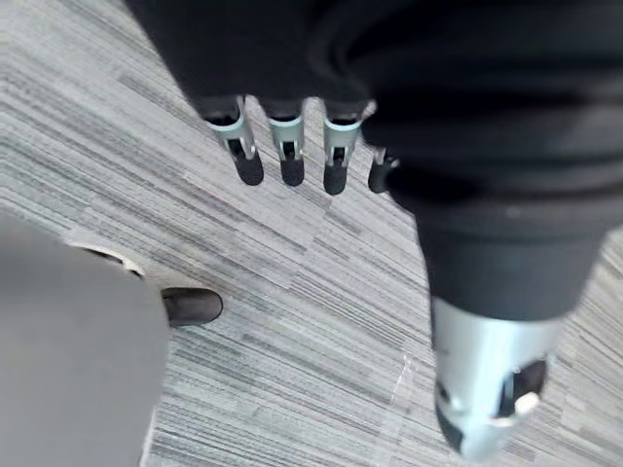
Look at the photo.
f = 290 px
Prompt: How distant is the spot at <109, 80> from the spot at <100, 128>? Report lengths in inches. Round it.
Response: Approx. 4 inches

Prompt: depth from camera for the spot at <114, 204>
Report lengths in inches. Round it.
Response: Approx. 21 inches

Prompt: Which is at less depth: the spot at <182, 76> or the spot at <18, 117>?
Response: The spot at <182, 76>

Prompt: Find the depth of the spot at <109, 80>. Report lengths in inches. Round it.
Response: Approx. 22 inches

